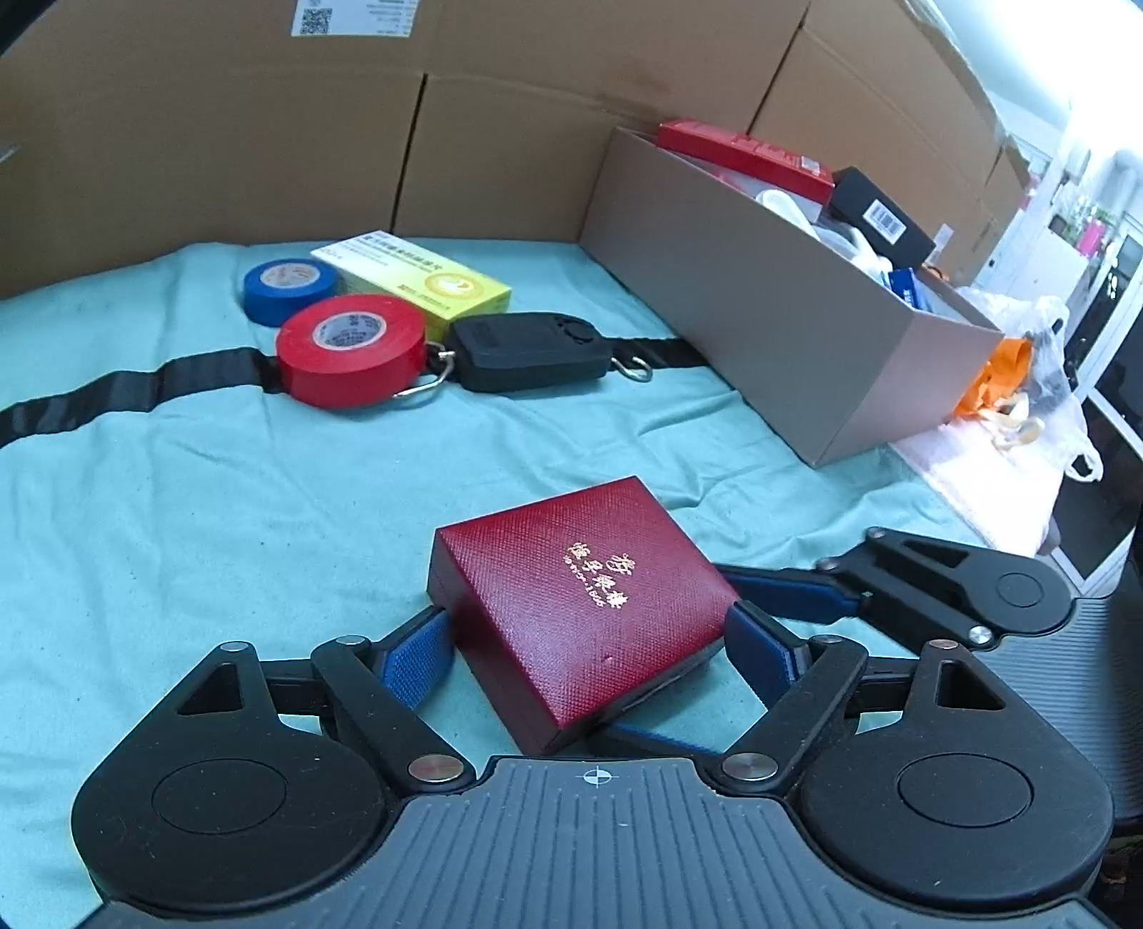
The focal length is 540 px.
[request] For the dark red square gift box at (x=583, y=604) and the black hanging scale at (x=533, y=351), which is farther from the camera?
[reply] The black hanging scale
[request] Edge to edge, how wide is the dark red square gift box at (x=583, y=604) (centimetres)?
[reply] Around 7.5 cm
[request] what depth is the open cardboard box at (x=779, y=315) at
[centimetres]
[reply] Around 30.5 cm
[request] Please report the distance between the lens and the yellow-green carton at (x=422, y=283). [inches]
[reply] Around 11.3 in
